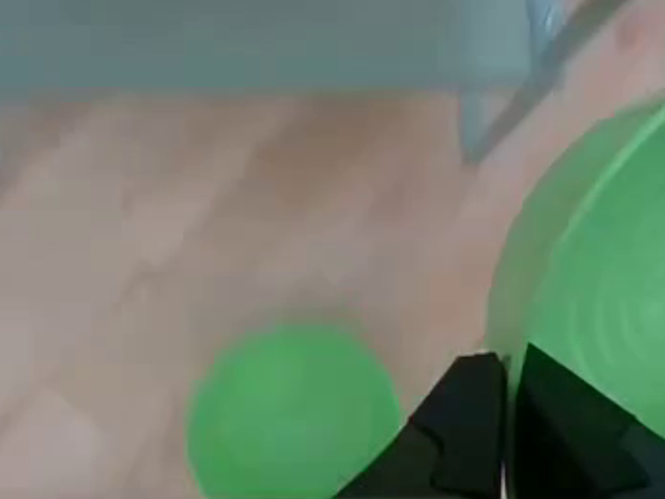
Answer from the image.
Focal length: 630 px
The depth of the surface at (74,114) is forty-one centimetres.
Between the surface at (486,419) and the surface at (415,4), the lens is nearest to the surface at (486,419).
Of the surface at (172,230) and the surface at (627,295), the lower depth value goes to the surface at (627,295).
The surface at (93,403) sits forty centimetres from the camera.
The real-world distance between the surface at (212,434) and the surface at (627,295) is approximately thirty-two centimetres.
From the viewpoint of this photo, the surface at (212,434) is forty centimetres away.
